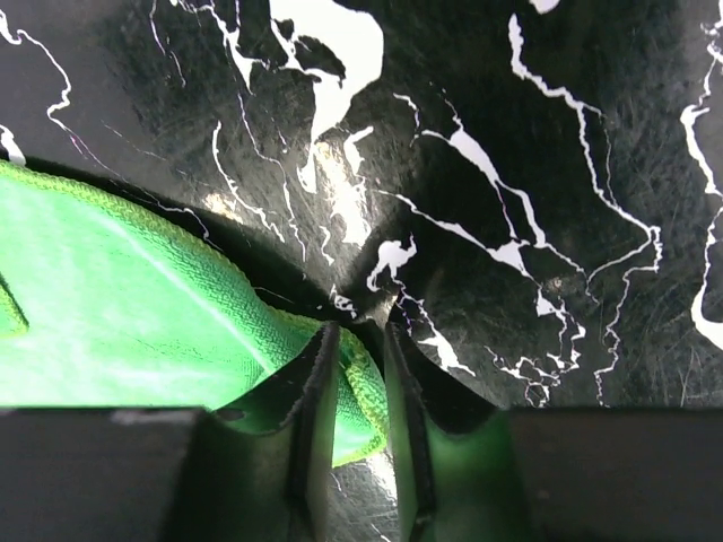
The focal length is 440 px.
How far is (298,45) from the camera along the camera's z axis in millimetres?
111

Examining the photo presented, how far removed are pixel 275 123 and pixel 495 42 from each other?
0.200 ft

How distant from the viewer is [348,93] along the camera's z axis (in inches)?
4.50

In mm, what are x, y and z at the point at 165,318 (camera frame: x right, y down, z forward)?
(-80, 17, 175)

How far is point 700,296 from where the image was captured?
118mm

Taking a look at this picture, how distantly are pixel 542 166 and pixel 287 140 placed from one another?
69 mm

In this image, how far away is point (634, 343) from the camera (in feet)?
0.43

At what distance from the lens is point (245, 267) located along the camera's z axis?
15.4 centimetres

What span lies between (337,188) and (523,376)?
0.285 feet

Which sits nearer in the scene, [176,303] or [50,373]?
[176,303]

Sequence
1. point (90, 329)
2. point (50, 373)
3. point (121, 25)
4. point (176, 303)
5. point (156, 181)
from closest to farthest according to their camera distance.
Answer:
1. point (121, 25)
2. point (156, 181)
3. point (176, 303)
4. point (90, 329)
5. point (50, 373)

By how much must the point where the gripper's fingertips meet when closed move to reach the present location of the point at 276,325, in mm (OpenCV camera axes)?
(-29, -3, 0)

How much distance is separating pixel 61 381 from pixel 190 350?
9.3cm

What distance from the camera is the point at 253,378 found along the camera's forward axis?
0.18m

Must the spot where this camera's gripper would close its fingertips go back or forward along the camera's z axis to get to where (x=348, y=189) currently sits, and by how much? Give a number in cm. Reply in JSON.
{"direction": "back", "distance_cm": 2.1}

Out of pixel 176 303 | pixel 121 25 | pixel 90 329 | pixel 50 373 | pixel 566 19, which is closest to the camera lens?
pixel 566 19

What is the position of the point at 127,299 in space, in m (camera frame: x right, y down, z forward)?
(-0.095, 0.010, 0.175)

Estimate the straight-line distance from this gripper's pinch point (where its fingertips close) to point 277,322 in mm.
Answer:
29

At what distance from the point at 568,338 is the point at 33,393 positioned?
0.26 meters

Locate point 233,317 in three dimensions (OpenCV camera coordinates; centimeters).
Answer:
(-4.4, 1.4, 14.7)

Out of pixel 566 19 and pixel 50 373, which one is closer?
pixel 566 19

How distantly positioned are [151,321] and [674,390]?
0.616 ft

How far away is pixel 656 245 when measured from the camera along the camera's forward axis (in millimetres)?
114

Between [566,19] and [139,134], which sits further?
[139,134]

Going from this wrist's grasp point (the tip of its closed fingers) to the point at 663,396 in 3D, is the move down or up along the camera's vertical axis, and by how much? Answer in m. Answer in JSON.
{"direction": "down", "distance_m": 0.019}

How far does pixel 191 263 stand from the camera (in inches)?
5.68

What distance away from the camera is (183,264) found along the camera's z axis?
0.14 m
